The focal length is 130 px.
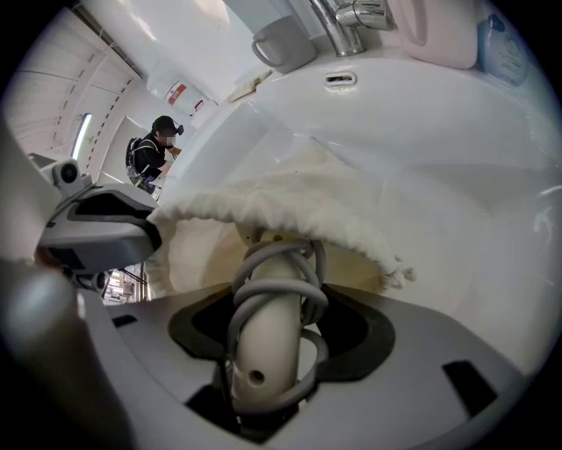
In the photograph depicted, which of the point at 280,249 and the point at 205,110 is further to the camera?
the point at 205,110

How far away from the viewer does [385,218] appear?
143mm

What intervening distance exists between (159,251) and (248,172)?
0.300 metres

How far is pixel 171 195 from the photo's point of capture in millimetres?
311

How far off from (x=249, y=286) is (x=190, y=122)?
1564 mm

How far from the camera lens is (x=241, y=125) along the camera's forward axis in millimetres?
325

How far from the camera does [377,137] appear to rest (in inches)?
5.88

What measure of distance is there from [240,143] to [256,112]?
10.6 cm

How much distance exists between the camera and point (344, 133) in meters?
0.190

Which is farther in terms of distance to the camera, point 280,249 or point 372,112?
point 372,112

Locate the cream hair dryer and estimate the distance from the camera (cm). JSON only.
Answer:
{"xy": [263, 343], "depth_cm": 4.7}

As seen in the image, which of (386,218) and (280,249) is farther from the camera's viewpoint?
(386,218)

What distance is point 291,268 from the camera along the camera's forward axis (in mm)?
74

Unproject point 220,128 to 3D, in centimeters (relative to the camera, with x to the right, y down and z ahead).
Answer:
(-16.6, -26.0, 31.1)

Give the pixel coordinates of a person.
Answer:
(152, 151)

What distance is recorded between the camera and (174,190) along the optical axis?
1.044 ft

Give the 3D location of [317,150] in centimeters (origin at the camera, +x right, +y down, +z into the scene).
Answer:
(7.4, -14.1, 24.1)

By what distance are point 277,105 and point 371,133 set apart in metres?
0.224

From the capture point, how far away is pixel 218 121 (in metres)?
0.335
